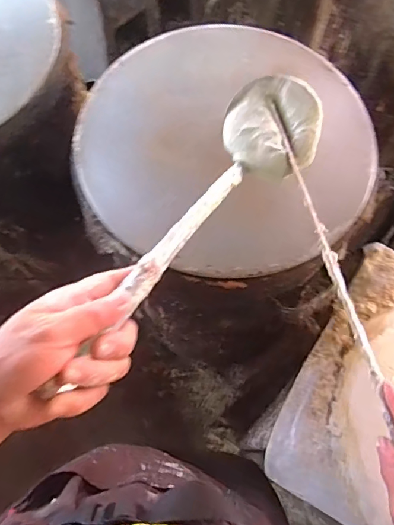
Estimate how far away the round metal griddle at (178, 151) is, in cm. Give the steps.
Endpoints: (71, 157), (378, 157)
True size: about 39.4 cm
Size in pixels = 378 - 71 = 307 px
Focal length: about 440 px
Depth = focal length * true size / size in pixels = 440 * 39.4 / 307 = 56.5 cm
